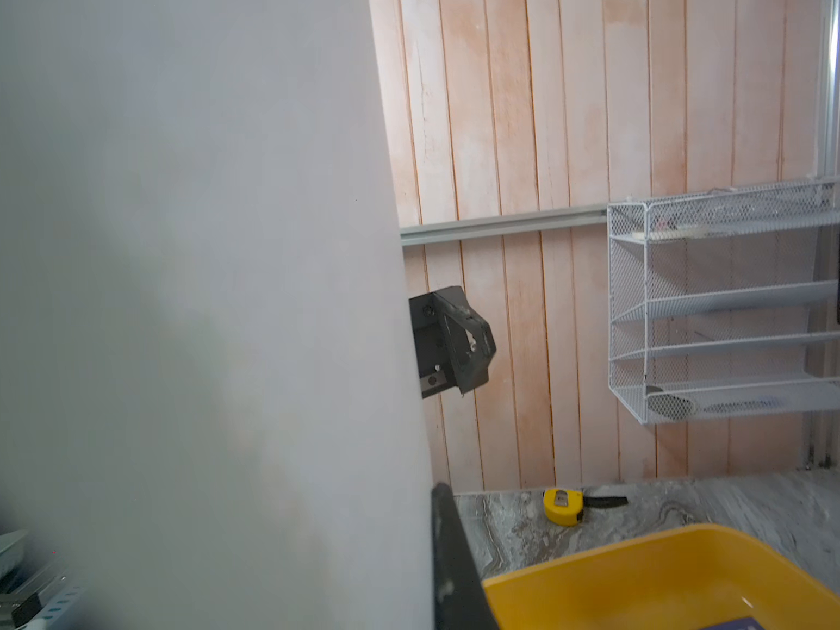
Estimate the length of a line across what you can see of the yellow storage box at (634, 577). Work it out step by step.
Physical size ~ 30.8 cm
Endpoints: (496, 577), (810, 577)
Size in pixels = 810 - 496 = 314 px
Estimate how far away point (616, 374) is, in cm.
62.5
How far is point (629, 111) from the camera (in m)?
0.596
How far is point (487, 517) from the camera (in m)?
0.567
